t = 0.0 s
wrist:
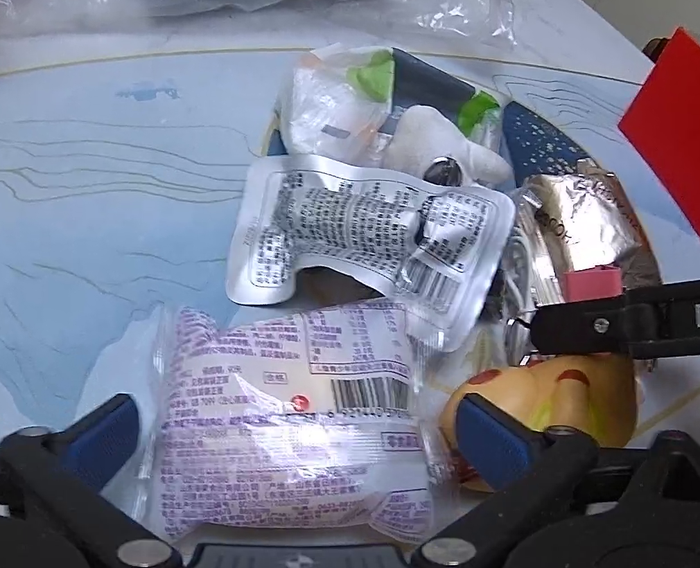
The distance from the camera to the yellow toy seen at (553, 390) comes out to 0.15 meters.
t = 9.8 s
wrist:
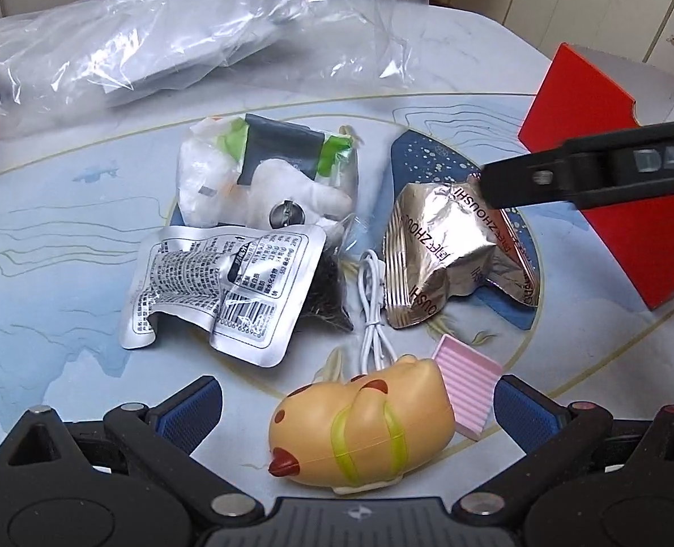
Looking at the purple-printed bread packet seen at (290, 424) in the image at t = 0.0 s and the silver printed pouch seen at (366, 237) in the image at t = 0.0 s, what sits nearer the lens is the purple-printed bread packet.
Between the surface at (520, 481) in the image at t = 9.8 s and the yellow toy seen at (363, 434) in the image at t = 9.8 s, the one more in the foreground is the surface at (520, 481) in the image at t = 9.8 s.
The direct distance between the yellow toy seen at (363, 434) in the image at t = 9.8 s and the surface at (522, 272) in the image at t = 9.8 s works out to 0.14 meters.
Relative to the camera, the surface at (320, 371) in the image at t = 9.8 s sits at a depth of 0.21 meters.
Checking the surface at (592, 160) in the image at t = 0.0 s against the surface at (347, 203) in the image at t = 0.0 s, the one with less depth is the surface at (347, 203) in the image at t = 0.0 s.
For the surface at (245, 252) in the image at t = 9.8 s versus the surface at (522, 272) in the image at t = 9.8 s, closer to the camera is the surface at (245, 252) in the image at t = 9.8 s.
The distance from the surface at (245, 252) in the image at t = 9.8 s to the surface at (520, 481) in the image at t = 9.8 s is 0.16 meters.
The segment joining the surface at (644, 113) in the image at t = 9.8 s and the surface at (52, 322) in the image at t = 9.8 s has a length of 0.62 meters.
